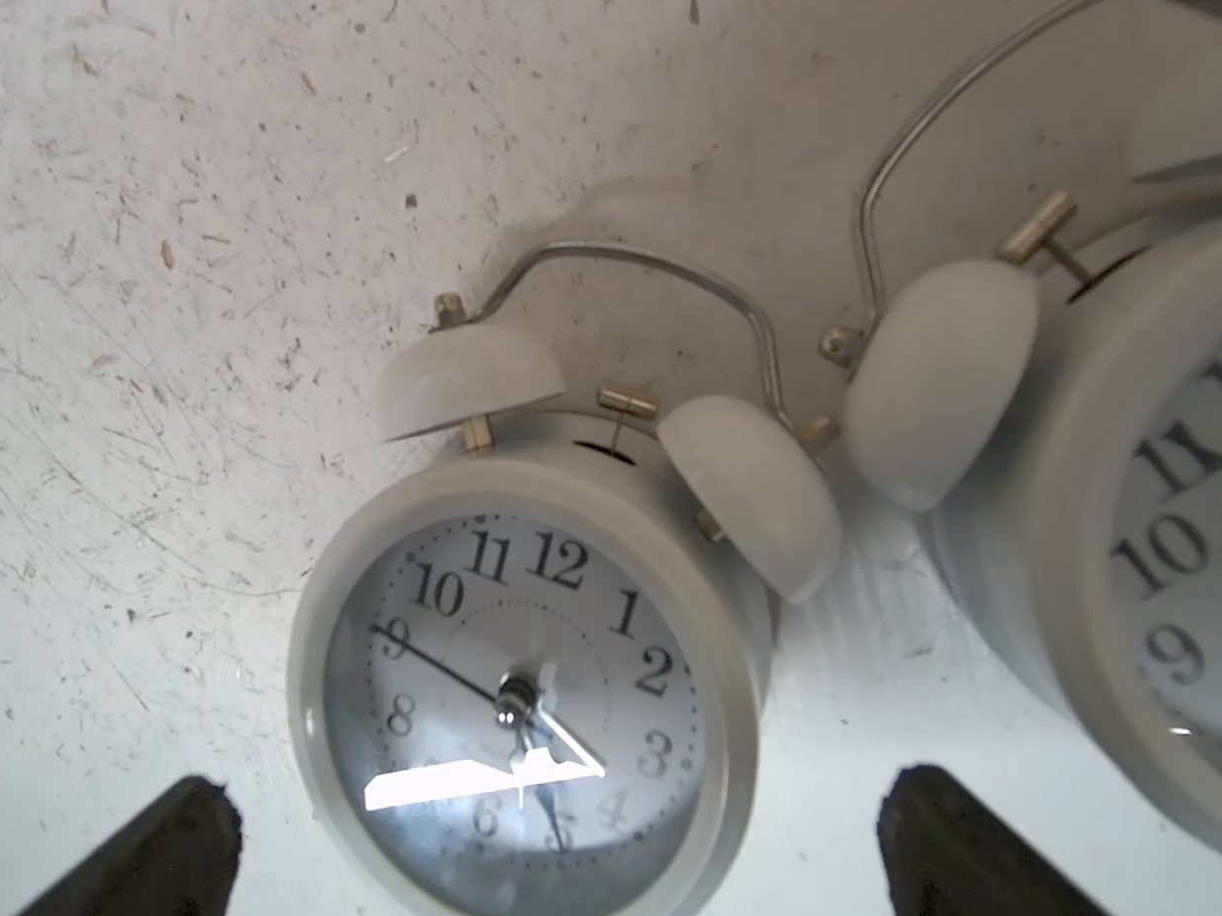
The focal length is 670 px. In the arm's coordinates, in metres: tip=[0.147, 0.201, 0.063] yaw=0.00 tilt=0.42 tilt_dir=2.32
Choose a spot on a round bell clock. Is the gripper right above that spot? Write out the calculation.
Round bell clock: at (527, 684)
Going straight down, the gripper lands at: (588, 726)
Error right in the picture: about -0.011 m
Error up in the picture: about 0.007 m
Picture right, in the arm's axes = (cos(yaw), sin(yaw)) = (cos(0.00), sin(0.00)) = (1.000, 0.000)
Picture up, in the arm's axes = (-sin(yaw), cos(yaw)) = (0.000, 1.000)
Move = error right * picture right + error up * picture up = -0.011 * (1.000, 0.000) + 0.007 * (0.000, 1.000) = (-0.011, 0.007) m
Goal = tip + move = (0.147, 0.201) + (-0.011, 0.007) = (0.136, 0.208) m
Distance to move = sqrt((-0.011)^2 + 0.007^2) = 0.013 m
Lined up (within 0.02 m)? 0.013 < 0.02, so yes
